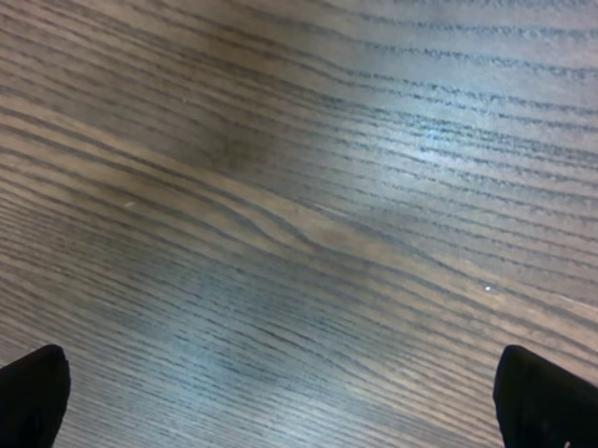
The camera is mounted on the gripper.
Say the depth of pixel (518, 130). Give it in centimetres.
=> Roughly 15.2 cm.
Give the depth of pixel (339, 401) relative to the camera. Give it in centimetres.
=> Roughly 18.0 cm.
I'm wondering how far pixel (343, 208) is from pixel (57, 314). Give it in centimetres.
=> Roughly 13.4 cm.
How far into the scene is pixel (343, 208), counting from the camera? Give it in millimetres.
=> Roughly 160 mm.
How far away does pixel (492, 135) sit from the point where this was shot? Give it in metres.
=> Roughly 0.152 m.
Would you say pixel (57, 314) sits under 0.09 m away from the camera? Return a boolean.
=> False
